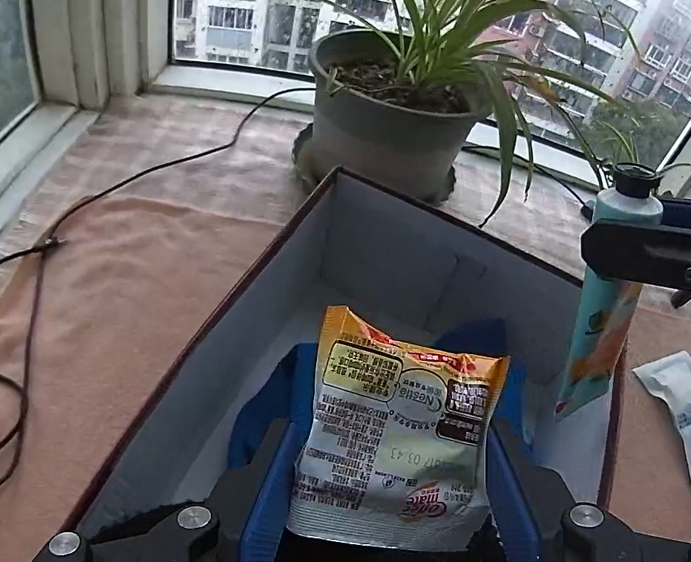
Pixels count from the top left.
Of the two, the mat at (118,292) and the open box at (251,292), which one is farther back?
The mat
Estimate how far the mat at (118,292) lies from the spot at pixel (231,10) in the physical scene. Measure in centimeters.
About 33.3 centimeters
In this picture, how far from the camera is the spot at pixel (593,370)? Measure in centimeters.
About 16.1 centimeters
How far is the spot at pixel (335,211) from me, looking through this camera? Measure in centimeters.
About 27.4 centimeters
